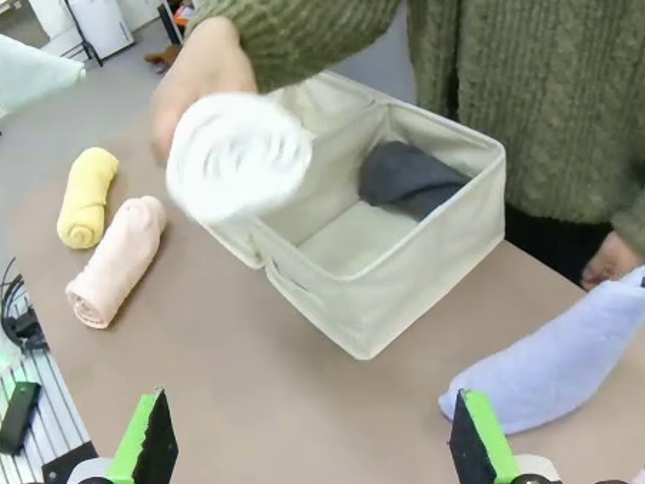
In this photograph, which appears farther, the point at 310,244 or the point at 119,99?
the point at 119,99

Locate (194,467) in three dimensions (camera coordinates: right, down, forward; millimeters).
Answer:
(-149, 264, 556)

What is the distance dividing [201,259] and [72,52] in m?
4.109

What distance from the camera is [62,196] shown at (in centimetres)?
100.2

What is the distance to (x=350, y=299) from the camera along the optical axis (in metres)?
0.528

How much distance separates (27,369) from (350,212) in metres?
0.704

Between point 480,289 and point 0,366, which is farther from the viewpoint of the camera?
point 0,366

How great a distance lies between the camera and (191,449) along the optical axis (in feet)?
1.881

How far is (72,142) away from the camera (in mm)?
3049

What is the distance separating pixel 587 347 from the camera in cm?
42.7

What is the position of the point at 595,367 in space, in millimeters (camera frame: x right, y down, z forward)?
(268, 119, 447)

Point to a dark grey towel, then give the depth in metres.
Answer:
[415, 179], 0.696 metres

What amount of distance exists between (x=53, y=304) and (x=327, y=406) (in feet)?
1.685

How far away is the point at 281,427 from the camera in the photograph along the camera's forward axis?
572 millimetres

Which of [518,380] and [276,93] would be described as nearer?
[518,380]

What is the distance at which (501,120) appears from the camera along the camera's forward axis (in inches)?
24.55

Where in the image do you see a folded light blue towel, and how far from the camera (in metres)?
(558, 359), 0.443 metres

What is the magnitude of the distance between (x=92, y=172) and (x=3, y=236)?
213.8 cm

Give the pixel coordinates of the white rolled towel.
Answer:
(240, 156)

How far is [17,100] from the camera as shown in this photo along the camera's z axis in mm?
807
